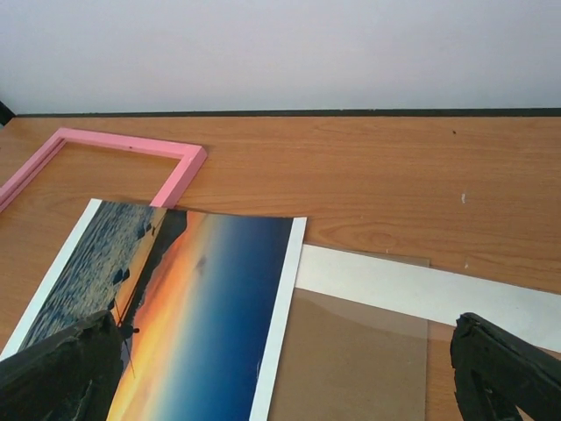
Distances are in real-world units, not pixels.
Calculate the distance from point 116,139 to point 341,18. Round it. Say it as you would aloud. sixteen inches
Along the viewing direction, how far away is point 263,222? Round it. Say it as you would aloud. sixteen inches
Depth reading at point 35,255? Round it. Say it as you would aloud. nineteen inches
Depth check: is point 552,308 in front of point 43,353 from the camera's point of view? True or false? false
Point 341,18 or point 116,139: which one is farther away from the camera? point 116,139
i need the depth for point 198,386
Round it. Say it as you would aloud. twelve inches
